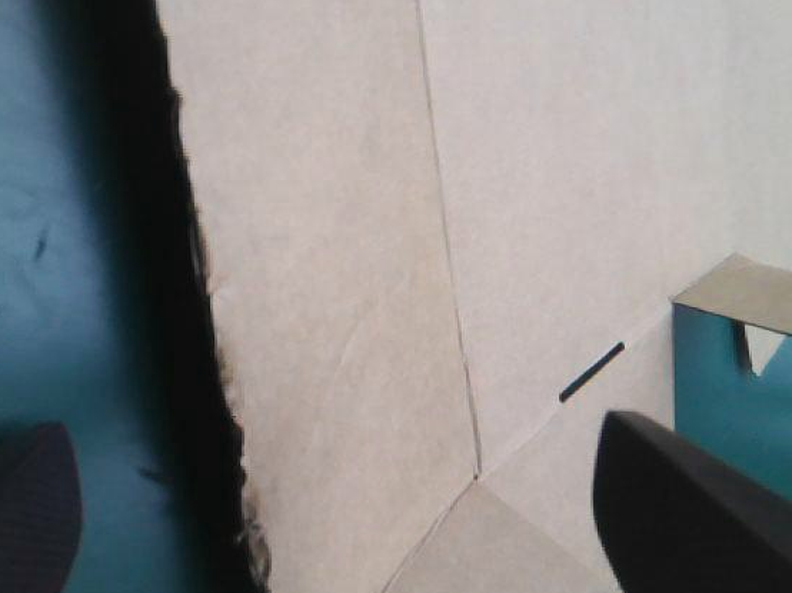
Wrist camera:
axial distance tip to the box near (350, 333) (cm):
6
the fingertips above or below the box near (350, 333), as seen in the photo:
below
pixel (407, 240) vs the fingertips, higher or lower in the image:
higher
